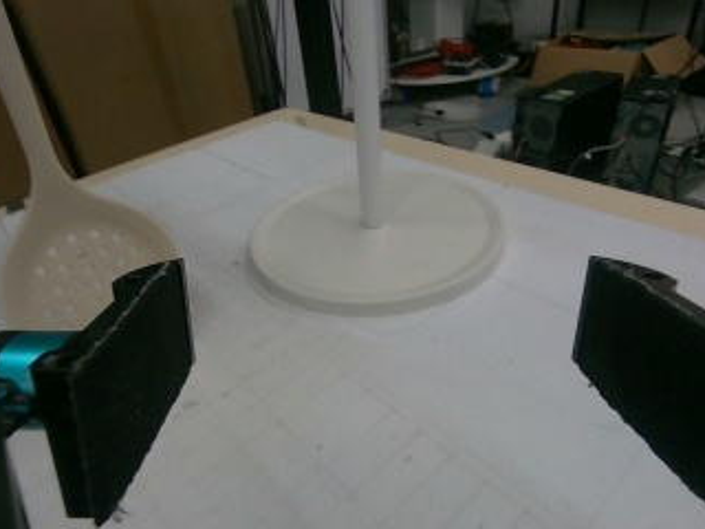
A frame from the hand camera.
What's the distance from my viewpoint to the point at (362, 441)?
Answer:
I'd say 9.5 in.
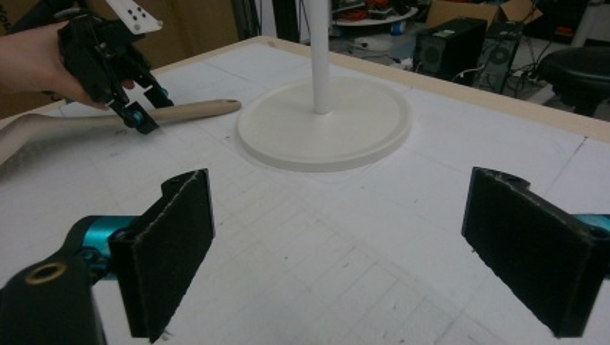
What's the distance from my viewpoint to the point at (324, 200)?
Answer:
I'd say 10.9 in.
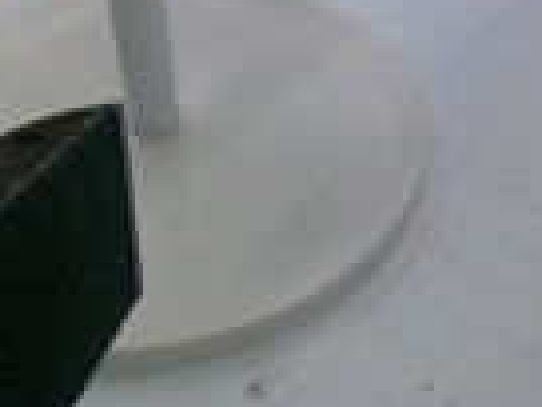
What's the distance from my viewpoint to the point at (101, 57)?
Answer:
I'd say 14.8 in.
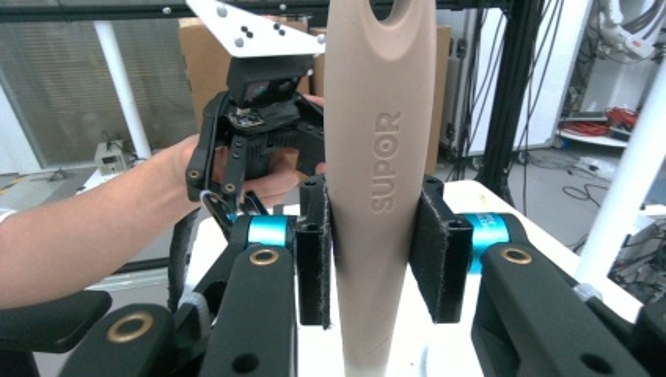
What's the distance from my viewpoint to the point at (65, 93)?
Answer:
I'd say 86.4 in.
